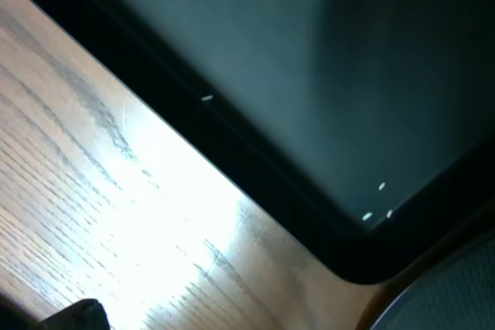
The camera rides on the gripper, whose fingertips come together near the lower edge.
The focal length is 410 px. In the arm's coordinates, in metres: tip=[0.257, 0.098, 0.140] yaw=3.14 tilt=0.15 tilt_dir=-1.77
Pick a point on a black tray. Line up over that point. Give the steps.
Black tray: pixel (374, 74)
Where the gripper would land: (295, 153)
Offset right in the picture ≈ 0.045 m
Offset up in the picture ≈ 0.045 m
Picture right, in the arm's axes = (cos(yaw), sin(yaw)) = (cos(3.14), sin(3.14)) = (-1.000, 0.002)
Picture up, in the arm's axes = (-sin(yaw), cos(yaw)) = (-0.002, -1.000)
Move = offset right · picture right + offset up · picture up = 0.045 · (-1.000, 0.002) + 0.045 · (-0.002, -1.000) = (-0.045, -0.045) m
New position = tip + move = (0.257, 0.098) + (-0.045, -0.045) = (0.212, 0.053) m
Distance to move = √((-0.045)² + (-0.045)²) = 0.064 m
Already lined up (within 0.02 m)? 0.064 ≥ 0.02, so no
